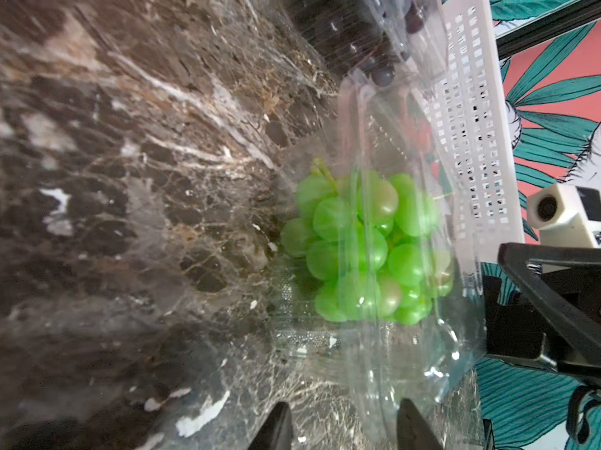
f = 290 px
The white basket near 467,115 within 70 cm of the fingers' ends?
yep
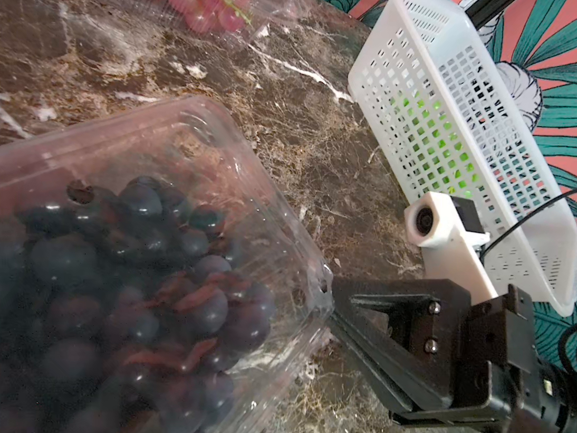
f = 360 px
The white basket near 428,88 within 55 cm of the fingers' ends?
yep
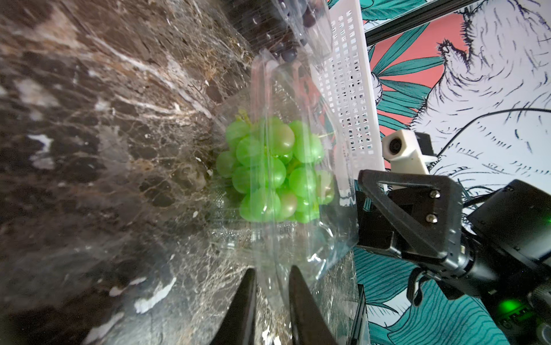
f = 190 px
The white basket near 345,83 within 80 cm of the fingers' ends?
yep
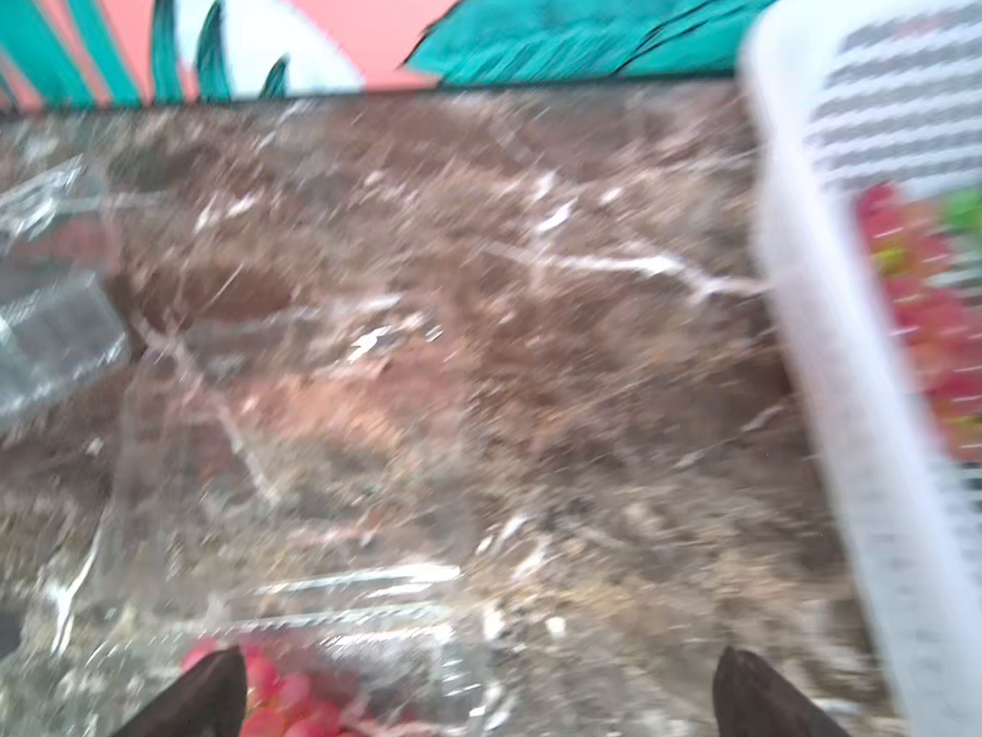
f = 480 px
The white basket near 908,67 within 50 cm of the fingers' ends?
yep
